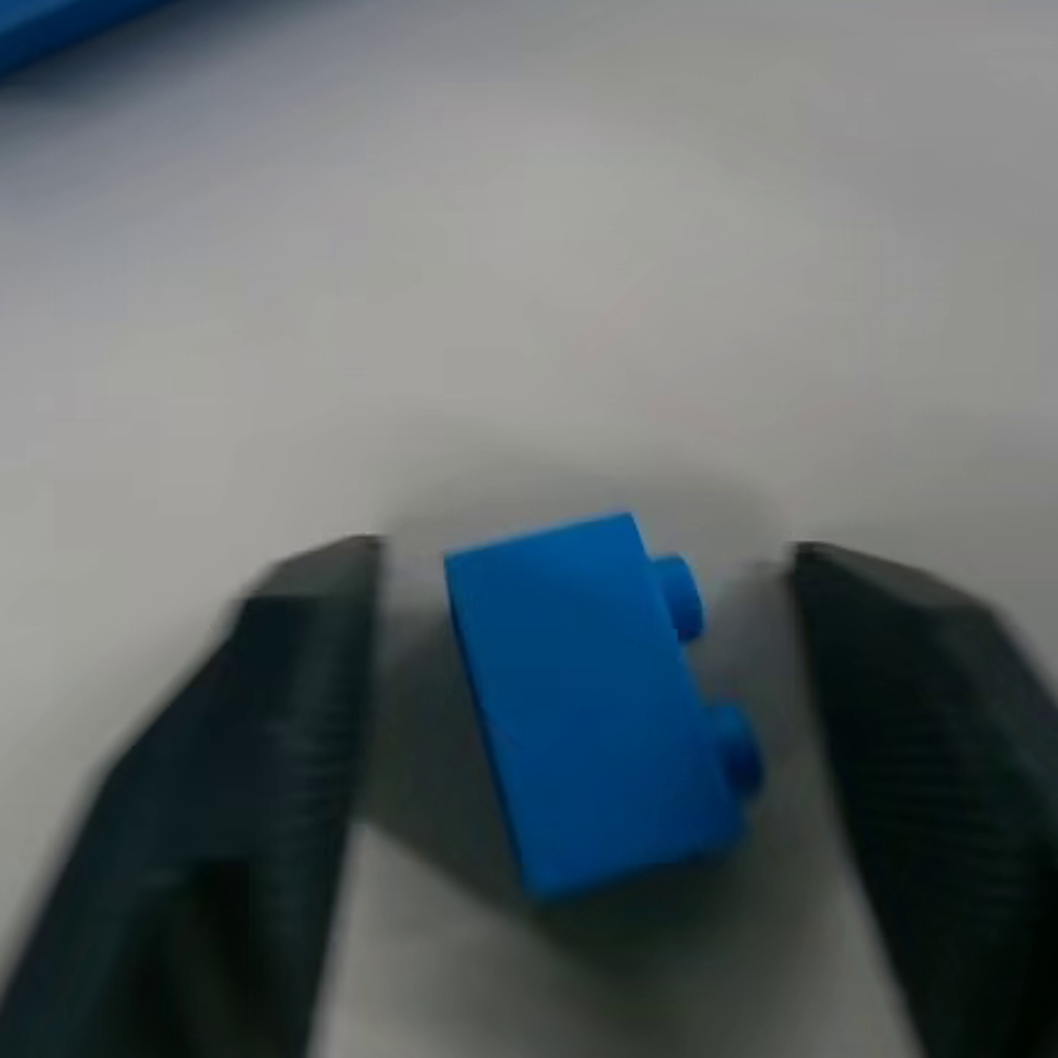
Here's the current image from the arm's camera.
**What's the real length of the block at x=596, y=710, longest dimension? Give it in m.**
End to end, the block at x=596, y=710 spans about 0.032 m.

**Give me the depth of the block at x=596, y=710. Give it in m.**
The z-distance from the camera to the block at x=596, y=710 is 0.086 m.

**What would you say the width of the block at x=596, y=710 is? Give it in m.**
The block at x=596, y=710 has a width of 0.020 m.

